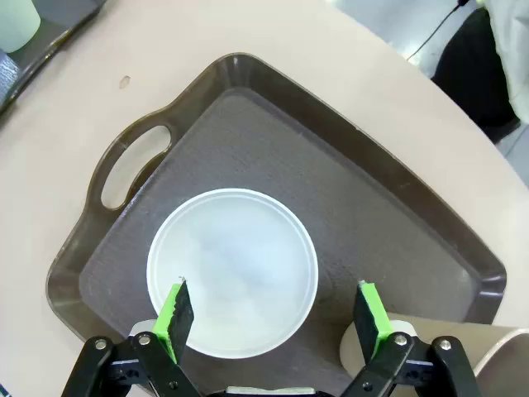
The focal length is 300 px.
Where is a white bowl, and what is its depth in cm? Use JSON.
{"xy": [235, 265], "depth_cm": 23.1}
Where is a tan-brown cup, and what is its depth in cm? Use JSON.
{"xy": [476, 336], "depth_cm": 11.3}
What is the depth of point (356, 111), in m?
0.284
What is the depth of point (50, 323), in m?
0.211
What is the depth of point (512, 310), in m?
0.277
